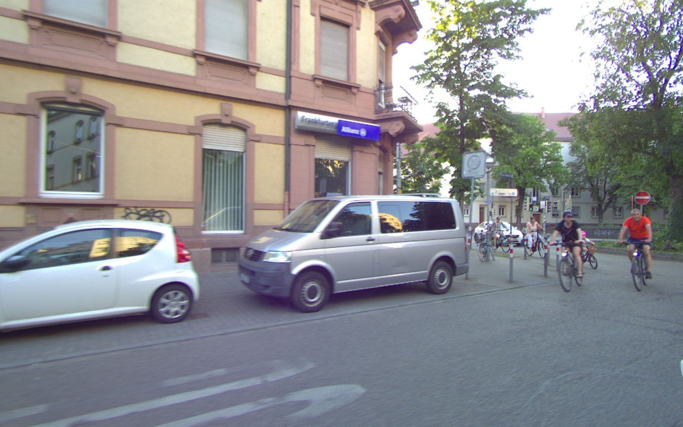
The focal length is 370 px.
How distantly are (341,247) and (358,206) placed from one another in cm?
108

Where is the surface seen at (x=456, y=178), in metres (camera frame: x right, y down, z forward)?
(4.74, -1.37, 15.49)

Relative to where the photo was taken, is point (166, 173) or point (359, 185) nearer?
point (166, 173)

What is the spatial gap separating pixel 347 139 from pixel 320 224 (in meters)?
6.46

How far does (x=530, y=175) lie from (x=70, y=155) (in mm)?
47780

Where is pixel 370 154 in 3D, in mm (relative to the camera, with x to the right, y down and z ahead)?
(954, -1867, 12435)

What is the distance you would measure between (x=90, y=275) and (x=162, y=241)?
3.22ft

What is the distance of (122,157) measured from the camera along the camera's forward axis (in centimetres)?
878

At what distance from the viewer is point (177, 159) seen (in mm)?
9430

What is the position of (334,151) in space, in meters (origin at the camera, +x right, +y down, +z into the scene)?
(-0.21, -1.92, 11.97)

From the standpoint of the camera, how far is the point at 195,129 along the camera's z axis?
9597 mm

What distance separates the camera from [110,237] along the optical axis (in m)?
5.09

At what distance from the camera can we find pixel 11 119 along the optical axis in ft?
25.2

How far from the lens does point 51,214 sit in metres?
8.08

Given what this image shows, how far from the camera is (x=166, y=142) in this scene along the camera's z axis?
9286mm

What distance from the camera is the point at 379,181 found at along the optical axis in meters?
13.9

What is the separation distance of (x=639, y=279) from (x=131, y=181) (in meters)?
11.9

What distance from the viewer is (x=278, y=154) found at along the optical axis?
427 inches

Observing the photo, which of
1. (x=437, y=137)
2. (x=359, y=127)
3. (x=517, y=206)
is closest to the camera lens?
(x=359, y=127)

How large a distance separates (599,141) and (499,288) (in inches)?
637

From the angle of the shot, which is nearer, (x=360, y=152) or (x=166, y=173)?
(x=166, y=173)

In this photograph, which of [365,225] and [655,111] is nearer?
[365,225]

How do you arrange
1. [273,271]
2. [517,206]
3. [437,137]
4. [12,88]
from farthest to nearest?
[517,206], [437,137], [12,88], [273,271]
